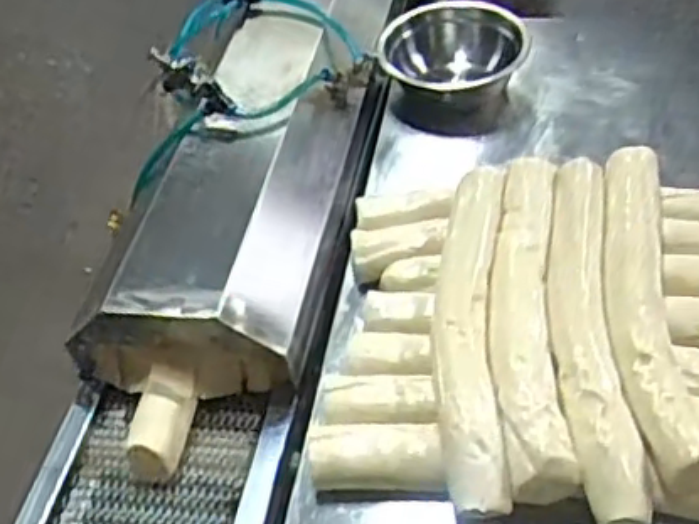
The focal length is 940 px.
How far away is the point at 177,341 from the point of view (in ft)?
2.709

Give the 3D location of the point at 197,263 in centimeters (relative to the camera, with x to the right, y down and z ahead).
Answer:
(-13.5, 0.1, 84.6)

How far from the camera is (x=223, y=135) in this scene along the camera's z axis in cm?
96.1

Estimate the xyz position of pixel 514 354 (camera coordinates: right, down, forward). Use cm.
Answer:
(13.2, 7.4, 75.3)

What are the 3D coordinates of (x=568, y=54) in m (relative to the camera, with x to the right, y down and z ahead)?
(0.273, -0.258, 1.164)

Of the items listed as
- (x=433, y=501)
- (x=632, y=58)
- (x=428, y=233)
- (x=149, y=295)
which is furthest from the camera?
(x=632, y=58)

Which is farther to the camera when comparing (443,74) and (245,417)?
(443,74)

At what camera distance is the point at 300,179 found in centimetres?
99.8

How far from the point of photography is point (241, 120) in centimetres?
95.8

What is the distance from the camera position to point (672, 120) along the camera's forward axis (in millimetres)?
1004

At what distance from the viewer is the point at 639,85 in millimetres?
1102

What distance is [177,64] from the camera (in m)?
1.051

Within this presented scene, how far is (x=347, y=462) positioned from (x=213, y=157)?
13.67 inches

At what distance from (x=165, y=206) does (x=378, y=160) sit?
270mm

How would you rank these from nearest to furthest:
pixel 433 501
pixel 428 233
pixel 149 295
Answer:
pixel 433 501
pixel 149 295
pixel 428 233

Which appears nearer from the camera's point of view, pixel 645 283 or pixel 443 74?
pixel 645 283

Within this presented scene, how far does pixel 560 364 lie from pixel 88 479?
41.5 cm

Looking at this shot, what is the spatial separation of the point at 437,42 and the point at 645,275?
18.12 inches

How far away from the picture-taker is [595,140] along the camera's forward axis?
1.031 metres

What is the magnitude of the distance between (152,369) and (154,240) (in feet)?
0.375

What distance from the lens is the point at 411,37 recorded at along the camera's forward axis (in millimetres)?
1134

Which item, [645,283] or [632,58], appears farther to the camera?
[632,58]

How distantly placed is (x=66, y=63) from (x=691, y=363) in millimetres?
2330
